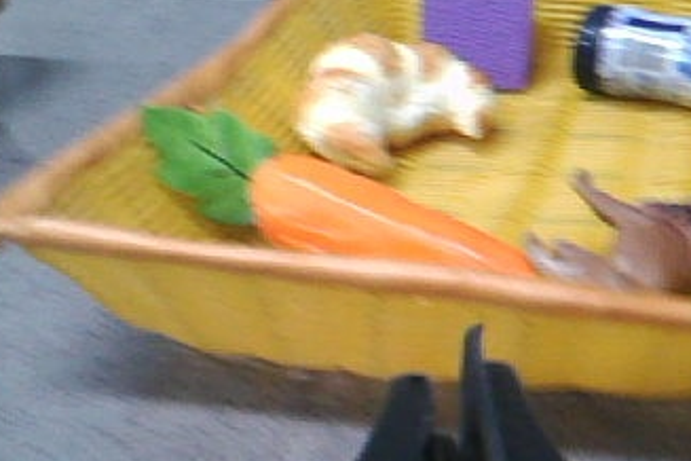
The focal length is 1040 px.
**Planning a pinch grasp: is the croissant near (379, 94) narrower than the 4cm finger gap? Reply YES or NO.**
NO

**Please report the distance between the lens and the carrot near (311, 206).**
40.1cm

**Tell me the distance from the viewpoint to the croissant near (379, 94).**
50.4cm

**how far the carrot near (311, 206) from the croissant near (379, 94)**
11.6cm

